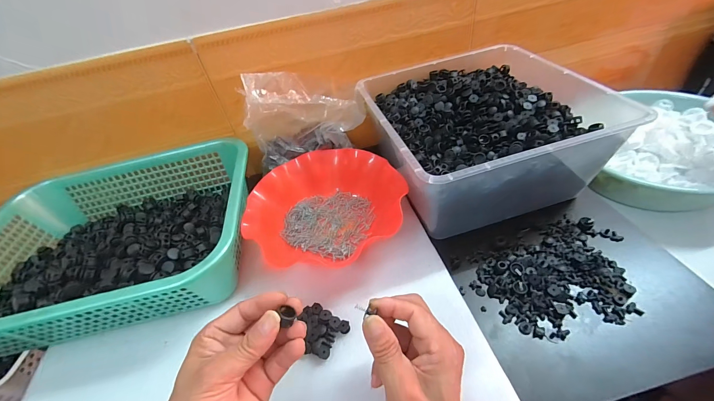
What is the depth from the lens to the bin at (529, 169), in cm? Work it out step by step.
Opposite edges: (409, 193), (656, 115)
Actual size across the line of sight: about 41.2 cm
Size in pixels = sqrt((656 - 409)^2 + (193 - 115)^2) = 259 px
Focal length: about 310 px
Depth = focal length * actual size / size in pixels = 310 * 41.2 / 259 = 49.3 cm
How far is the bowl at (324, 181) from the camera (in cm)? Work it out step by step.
Opposite edges: (243, 212), (403, 212)
Actual size across the line of sight: about 24.1 cm
Size in pixels = 403 - 243 = 160 px
Depth = focal length * actual size / size in pixels = 310 * 24.1 / 160 = 46.7 cm
